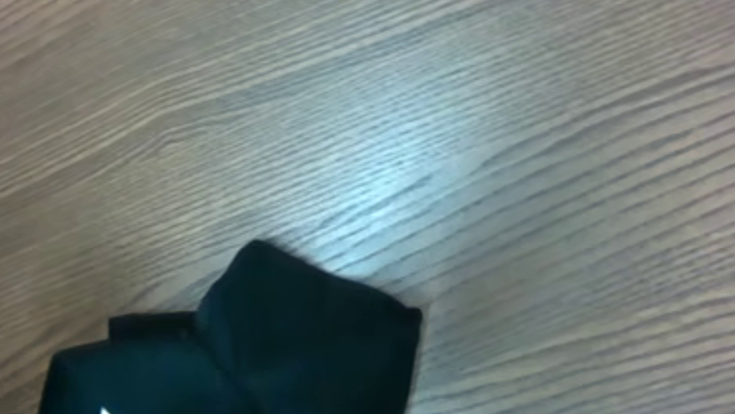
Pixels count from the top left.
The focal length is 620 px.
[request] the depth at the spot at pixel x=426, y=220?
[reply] 386 millimetres
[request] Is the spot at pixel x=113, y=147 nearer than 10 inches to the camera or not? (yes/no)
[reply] no
